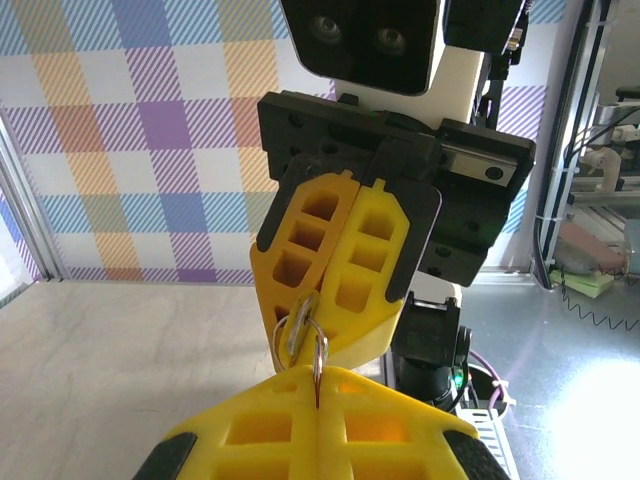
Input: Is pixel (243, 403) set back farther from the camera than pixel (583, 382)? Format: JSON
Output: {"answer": false}
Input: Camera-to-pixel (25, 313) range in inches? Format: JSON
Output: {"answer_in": 28.4}
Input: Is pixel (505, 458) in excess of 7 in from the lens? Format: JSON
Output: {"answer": true}
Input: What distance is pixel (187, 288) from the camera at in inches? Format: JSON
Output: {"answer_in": 30.3}
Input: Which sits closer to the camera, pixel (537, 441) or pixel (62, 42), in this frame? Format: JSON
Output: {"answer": "pixel (537, 441)"}
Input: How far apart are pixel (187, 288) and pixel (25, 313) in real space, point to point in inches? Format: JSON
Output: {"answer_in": 11.6}
